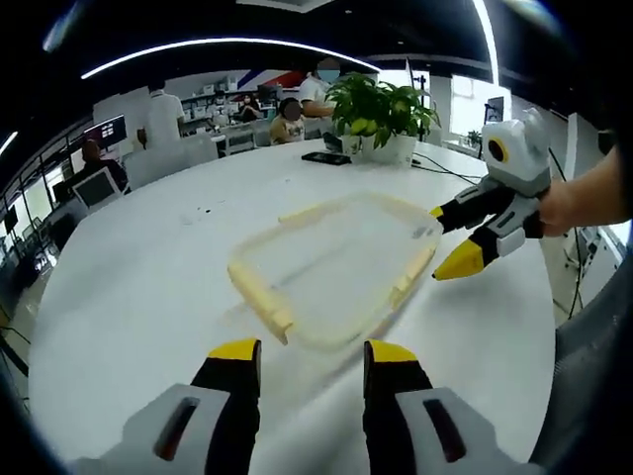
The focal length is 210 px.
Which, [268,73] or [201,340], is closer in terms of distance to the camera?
[201,340]

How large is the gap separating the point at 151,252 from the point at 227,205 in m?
0.177

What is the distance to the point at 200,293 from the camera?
0.656ft

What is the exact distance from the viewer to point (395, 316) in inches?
6.87

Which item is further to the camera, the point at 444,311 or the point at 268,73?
the point at 268,73

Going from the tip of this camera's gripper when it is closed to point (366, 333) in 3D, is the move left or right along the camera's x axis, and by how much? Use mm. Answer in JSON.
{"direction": "right", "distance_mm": 48}

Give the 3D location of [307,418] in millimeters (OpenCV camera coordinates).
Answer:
(-4, 117, 106)

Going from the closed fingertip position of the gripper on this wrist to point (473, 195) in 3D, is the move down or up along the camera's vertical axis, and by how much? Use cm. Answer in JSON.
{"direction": "up", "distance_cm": 10.5}

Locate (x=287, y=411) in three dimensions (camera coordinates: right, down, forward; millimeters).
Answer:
(-18, 114, 110)

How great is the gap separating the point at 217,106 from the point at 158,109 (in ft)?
9.054

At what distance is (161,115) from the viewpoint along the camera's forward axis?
4.651ft

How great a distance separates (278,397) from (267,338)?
5.2 cm

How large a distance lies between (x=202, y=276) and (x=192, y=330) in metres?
0.076

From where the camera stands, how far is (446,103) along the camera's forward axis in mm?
3151

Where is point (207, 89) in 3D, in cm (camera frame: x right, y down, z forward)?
(-268.5, -394.0, 371.4)

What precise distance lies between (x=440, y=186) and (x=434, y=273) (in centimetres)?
43.9

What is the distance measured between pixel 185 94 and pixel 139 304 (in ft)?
18.947

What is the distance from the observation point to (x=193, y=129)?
390.3 centimetres

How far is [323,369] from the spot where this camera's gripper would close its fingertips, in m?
0.046

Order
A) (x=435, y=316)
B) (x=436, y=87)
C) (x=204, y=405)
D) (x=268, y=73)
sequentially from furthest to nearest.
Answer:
(x=268, y=73) > (x=436, y=87) > (x=435, y=316) > (x=204, y=405)

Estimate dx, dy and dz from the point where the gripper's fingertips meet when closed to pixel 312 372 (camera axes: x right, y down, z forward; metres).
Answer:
(0.002, 0.045, 0.011)

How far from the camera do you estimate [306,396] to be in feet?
0.392

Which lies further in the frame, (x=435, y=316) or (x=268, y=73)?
(x=268, y=73)

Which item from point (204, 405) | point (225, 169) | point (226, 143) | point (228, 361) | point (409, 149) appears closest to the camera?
point (204, 405)

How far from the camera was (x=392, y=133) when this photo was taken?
56.1 cm

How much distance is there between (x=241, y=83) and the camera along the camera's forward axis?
413.8 cm

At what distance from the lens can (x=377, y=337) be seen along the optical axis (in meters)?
0.158
